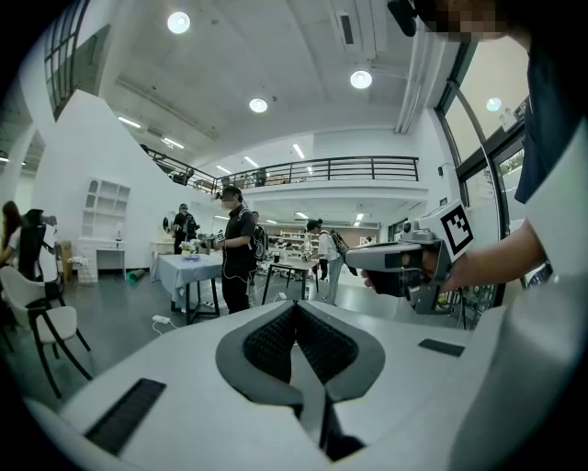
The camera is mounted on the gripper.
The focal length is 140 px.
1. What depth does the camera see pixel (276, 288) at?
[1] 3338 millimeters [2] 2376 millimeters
[1] 3338 millimeters
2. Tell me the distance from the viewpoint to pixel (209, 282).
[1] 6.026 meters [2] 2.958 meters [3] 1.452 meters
[2] 2.958 meters
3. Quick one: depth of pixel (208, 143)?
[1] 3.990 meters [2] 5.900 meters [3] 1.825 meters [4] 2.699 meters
[2] 5.900 meters
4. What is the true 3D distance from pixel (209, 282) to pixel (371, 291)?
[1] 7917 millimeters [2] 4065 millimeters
[2] 4065 millimeters
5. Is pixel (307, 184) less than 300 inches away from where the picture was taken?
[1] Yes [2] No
[1] Yes
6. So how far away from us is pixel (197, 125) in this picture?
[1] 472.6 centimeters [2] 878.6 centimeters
[1] 472.6 centimeters
